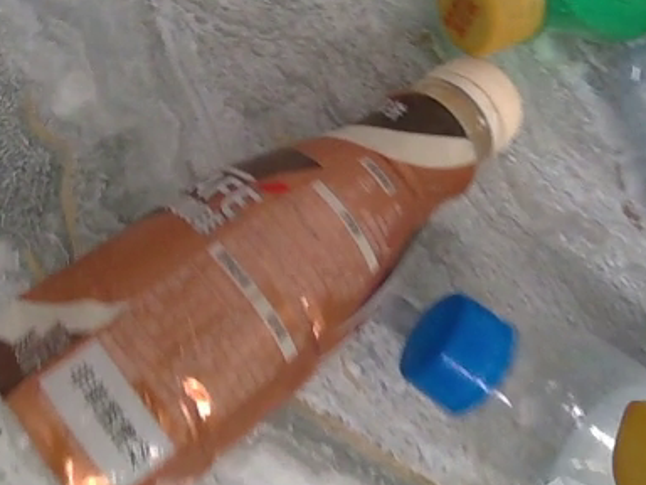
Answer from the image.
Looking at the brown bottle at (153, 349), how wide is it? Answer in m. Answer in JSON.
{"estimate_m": 0.050}
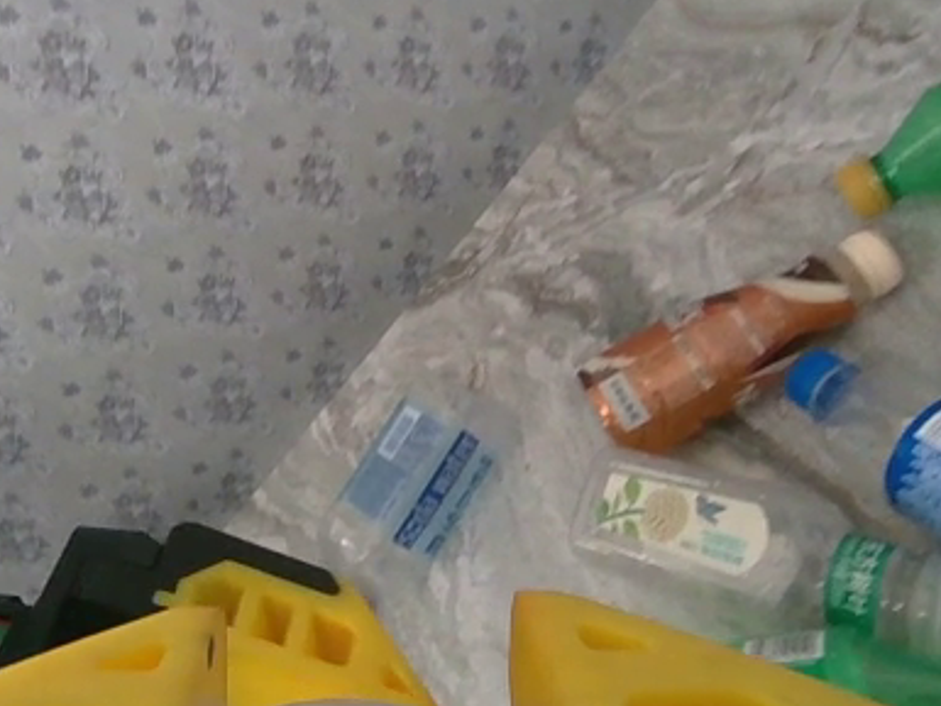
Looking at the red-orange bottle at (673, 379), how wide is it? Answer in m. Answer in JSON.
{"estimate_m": 0.051}
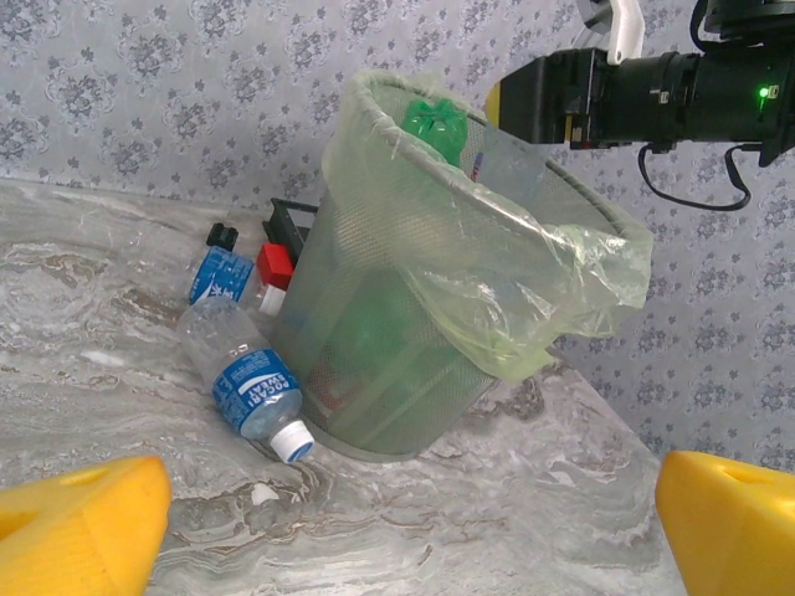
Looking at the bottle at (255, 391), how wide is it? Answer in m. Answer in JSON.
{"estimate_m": 0.062}
